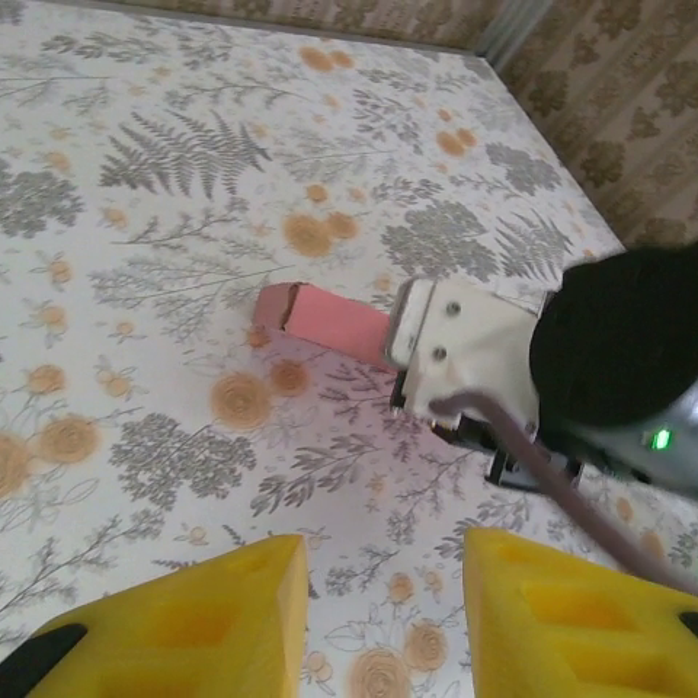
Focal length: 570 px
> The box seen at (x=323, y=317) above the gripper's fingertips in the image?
Yes.
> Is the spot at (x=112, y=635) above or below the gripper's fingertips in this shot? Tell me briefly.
The spot at (x=112, y=635) appears below the gripper's fingertips in the shot.
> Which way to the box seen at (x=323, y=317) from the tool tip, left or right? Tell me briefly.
Left, I think.
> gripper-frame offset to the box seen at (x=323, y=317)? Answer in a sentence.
Shift 1.3 inches left, 2.5 inches down and 10.2 inches forward.
